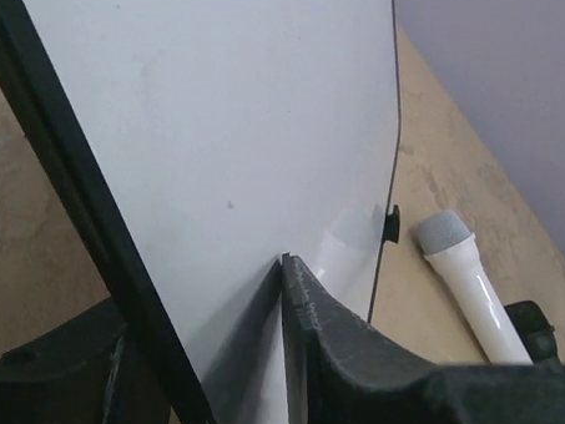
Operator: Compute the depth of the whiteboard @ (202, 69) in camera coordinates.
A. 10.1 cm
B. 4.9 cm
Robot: A
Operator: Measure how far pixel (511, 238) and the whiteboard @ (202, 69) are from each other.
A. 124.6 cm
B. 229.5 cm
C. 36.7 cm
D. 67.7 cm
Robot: D
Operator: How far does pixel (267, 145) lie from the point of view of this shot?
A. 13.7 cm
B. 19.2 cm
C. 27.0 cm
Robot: A
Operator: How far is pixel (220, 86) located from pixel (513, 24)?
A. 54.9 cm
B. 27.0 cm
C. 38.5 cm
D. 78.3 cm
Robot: D
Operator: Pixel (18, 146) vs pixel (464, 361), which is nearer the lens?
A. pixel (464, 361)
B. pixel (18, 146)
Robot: B
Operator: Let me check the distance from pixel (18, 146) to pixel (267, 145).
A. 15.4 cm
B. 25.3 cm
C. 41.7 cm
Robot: A
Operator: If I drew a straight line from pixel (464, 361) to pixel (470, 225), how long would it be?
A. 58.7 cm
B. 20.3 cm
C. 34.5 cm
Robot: B
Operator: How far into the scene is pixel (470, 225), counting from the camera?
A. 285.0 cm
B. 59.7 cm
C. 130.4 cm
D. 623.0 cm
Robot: B
